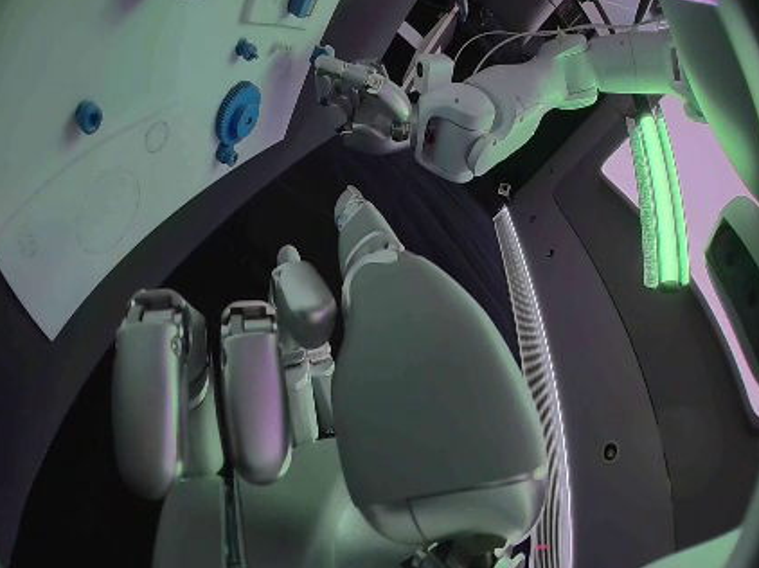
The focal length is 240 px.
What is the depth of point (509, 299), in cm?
194.6
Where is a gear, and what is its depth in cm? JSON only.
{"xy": [240, 103], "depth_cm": 20.8}
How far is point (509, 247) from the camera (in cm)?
225.8
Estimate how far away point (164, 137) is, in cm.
15.3
